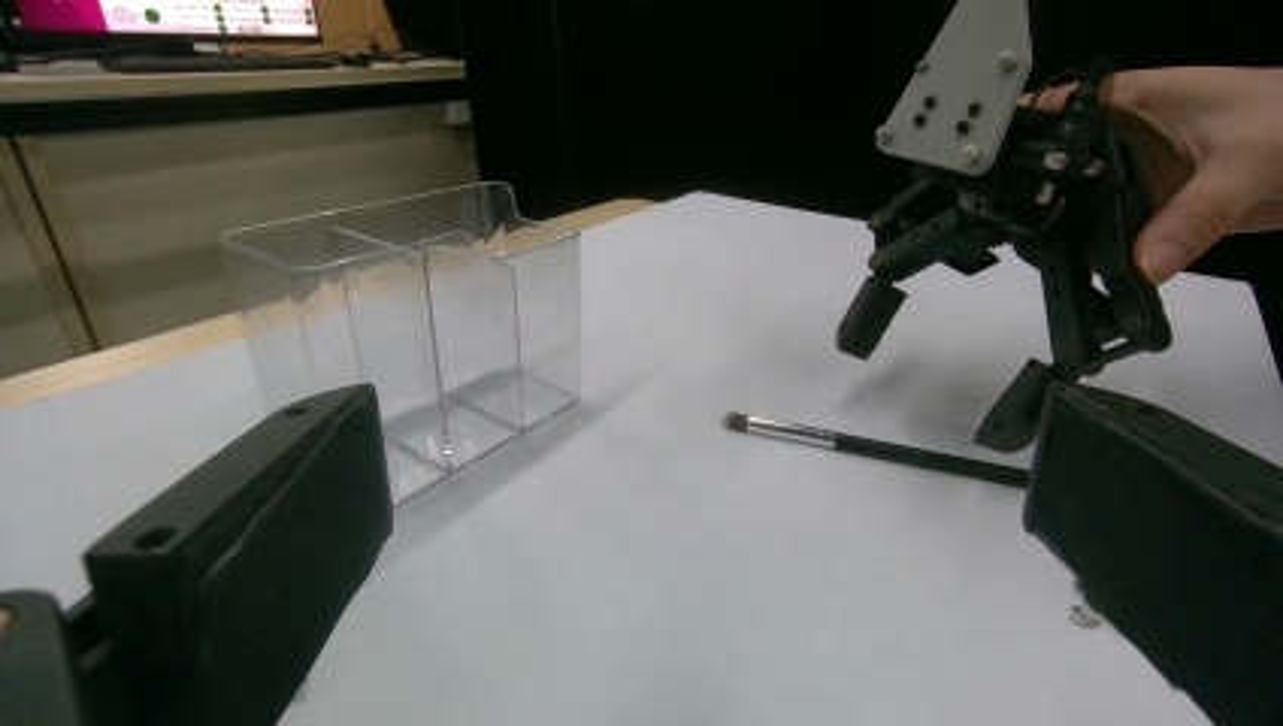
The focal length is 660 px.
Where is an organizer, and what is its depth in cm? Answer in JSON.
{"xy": [406, 294], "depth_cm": 22.7}
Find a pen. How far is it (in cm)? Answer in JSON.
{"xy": [751, 425], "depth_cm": 31.3}
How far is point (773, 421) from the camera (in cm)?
31.1
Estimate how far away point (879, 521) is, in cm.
25.6
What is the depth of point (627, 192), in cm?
162.3
